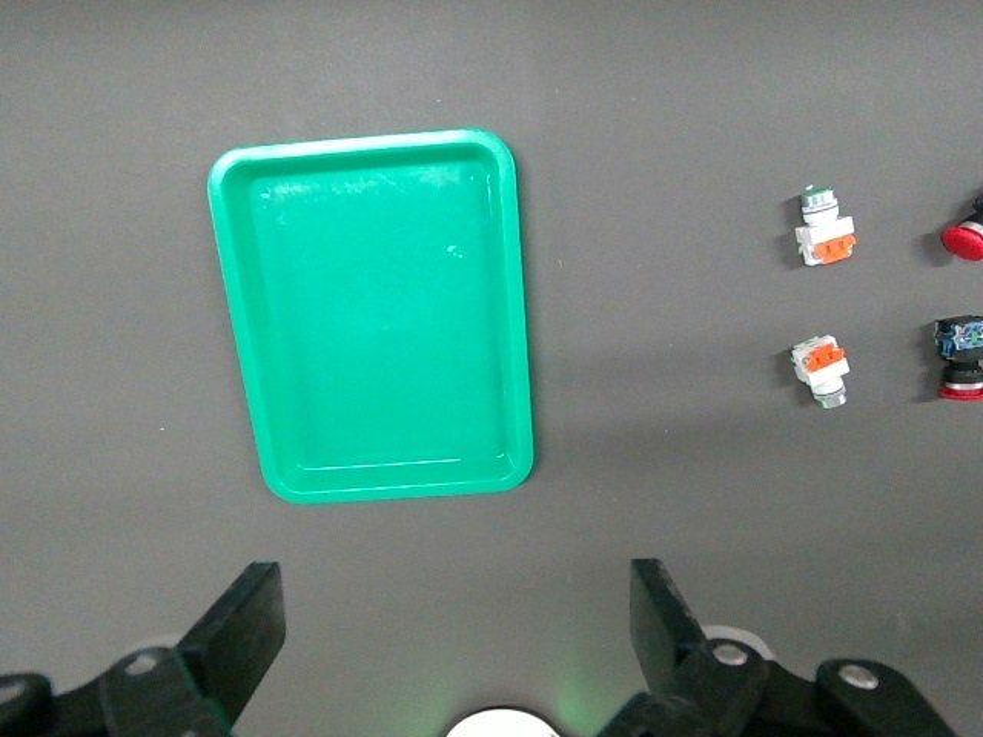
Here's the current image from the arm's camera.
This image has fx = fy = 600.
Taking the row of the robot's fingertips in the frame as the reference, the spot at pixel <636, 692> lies below it.
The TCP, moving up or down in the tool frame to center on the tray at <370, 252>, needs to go 5.5 inches up.
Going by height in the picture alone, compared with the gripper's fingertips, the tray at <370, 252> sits higher.
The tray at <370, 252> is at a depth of 21.5 inches.
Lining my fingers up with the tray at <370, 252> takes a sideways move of 4.1 inches to the left.
